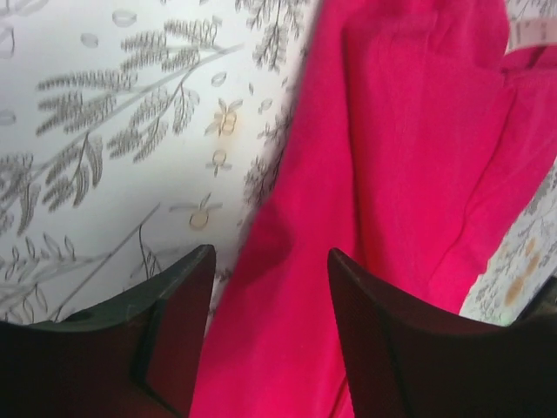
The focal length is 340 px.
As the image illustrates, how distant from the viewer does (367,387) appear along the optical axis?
0.283 feet

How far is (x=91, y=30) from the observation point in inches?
4.10

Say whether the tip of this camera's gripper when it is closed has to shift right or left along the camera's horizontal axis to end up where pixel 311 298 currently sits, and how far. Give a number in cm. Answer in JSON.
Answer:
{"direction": "right", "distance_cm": 2.3}

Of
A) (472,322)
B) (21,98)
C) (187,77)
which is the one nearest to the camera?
(472,322)

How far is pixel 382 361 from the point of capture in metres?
0.074

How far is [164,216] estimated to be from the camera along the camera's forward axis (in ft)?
0.446

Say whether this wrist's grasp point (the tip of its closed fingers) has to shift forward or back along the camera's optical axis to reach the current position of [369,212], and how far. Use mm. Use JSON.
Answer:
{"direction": "forward", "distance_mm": 20}

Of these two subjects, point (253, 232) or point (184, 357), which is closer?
point (184, 357)

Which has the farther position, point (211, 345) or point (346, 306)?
point (211, 345)

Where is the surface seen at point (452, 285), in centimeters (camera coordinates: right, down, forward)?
(13.9, 5.6, 26.1)

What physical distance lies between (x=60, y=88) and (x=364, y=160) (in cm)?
12.4

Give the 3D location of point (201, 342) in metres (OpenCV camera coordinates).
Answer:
(-0.026, 0.049, 0.128)

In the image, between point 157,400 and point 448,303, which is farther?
point 448,303

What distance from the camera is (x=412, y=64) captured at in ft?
0.502

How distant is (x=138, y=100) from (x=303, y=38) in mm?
74

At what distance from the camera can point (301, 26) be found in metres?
0.142

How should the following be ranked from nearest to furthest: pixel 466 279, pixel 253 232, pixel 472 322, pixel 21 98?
1. pixel 472 322
2. pixel 21 98
3. pixel 253 232
4. pixel 466 279

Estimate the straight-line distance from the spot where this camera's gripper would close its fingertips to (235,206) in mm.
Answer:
25

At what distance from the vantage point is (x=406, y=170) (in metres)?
0.178

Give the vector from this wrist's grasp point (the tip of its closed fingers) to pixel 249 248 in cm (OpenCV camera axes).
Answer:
(-0.9, -0.1, 1.0)

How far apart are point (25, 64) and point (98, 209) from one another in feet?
0.161

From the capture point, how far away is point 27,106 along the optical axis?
0.102 metres

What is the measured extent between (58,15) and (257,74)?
69 millimetres

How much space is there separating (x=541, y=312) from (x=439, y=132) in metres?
0.431

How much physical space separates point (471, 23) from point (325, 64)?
3.66 inches

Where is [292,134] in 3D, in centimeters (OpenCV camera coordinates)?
(0.9, -3.4, 14.9)

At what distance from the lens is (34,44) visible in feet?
0.321
